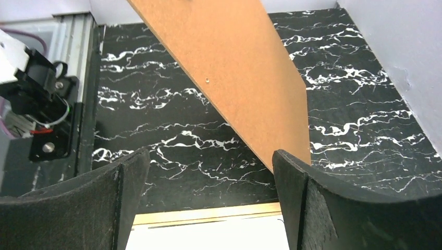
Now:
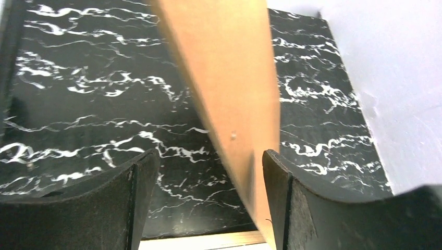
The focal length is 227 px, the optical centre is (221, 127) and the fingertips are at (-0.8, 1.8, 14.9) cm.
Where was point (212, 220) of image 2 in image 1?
[246, 196]
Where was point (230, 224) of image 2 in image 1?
[262, 199]
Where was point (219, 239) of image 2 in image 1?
[252, 209]
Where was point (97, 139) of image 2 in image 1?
[152, 140]
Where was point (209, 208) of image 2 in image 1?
[242, 186]
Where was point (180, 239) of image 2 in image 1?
[219, 210]
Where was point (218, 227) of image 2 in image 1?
[252, 201]
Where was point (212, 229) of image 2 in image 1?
[247, 203]
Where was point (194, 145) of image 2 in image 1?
[225, 136]
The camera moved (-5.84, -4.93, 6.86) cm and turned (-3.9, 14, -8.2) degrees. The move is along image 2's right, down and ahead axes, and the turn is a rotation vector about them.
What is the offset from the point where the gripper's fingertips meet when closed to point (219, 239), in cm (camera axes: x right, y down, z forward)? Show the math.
Same point in image 1: (252, 209)
Lens distortion: small
Corrected for the turn = (252, 209) rotated by (3.9, -14, 8.2) degrees = (186, 192)
Shift in y = 192 - 239 = -47 px
Pixels from centre = 192 - 127 = 65 px
Depth = (focal length * move down - pixels from centre * move ahead) / shift = (227 * (-4.93) - 65 * 6.86) / (-47) = (-1119.11 - 445.9) / (-47) = -1565.01 / (-47) = 33.3 cm
Right of the camera ≈ -0.3 cm
Down from the camera ≈ 16.6 cm
From the fingertips = (right, down, depth) - fingertips = (-0.3, 16.6, 33.3) - (-0.8, 1.8, 14.9) = (0.5, 14.8, 18.4) cm
Between the fingers? no
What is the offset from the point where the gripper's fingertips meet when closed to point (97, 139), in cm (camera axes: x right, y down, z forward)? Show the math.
Same point in image 1: (152, 140)
Lens distortion: small
Corrected for the turn = (152, 140) rotated by (3.9, -14, 8.2) degrees = (85, 110)
Shift in y = 110 - 139 = -29 px
Pixels from centre = 110 - 127 = -17 px
Depth = (focal length * move down - pixels from centre * move ahead) / shift = (227 * (-4.93) - (-17) * 6.86) / (-29) = (-1119.11 - (-116.62)) / (-29) = -1002.49 / (-29) = 34.6 cm
Right of the camera ≈ -19.1 cm
Down from the camera ≈ 1.8 cm
From the fingertips = (right, down, depth) - fingertips = (-19.1, 1.8, 34.6) - (-0.8, 1.8, 14.9) = (-18.3, 0.0, 19.7) cm
Between the fingers? no
